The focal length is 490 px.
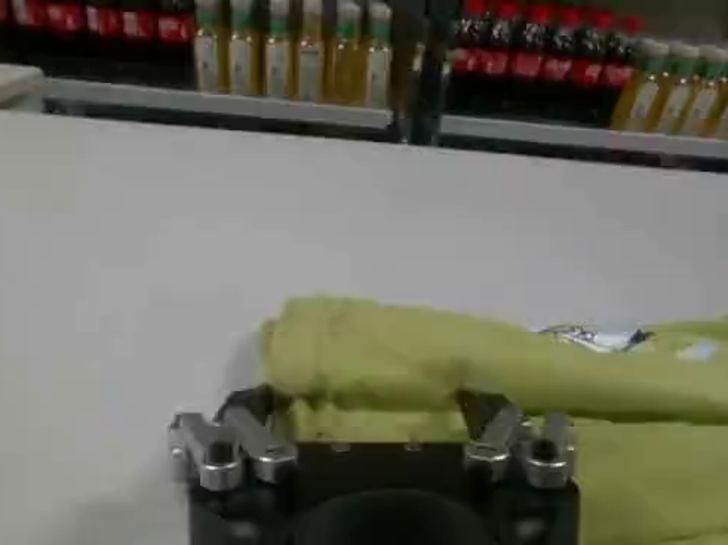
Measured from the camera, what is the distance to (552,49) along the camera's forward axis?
3.574 feet

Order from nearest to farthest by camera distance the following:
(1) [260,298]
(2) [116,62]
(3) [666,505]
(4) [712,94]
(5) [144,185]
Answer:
(3) [666,505] → (1) [260,298] → (5) [144,185] → (2) [116,62] → (4) [712,94]

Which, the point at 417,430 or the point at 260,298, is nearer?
the point at 417,430

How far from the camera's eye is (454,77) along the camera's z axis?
1092 mm

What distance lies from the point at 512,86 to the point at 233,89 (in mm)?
616

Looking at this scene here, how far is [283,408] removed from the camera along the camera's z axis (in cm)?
22.5

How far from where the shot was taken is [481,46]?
1066 mm

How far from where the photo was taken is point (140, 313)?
0.869 ft

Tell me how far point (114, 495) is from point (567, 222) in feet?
1.394

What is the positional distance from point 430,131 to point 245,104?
398 millimetres

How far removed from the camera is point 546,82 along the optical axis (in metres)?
1.115

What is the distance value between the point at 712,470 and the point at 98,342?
11.47 inches

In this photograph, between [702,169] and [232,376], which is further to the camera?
[702,169]

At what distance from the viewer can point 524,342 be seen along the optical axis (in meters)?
0.262

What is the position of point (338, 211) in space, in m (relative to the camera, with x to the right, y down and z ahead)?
(-0.022, -0.052, 0.419)

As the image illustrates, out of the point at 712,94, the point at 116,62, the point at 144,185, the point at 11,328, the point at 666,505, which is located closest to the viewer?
the point at 666,505

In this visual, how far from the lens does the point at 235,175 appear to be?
461 mm

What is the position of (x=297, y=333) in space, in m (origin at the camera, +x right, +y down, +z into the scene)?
(-0.034, 0.031, 0.246)

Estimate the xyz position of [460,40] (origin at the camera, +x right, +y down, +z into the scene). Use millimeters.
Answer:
(204, -494, 1056)

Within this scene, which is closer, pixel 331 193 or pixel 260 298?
pixel 260 298

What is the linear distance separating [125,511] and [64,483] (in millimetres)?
27

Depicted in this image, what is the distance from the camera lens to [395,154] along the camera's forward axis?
579mm

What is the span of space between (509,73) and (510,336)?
0.990m
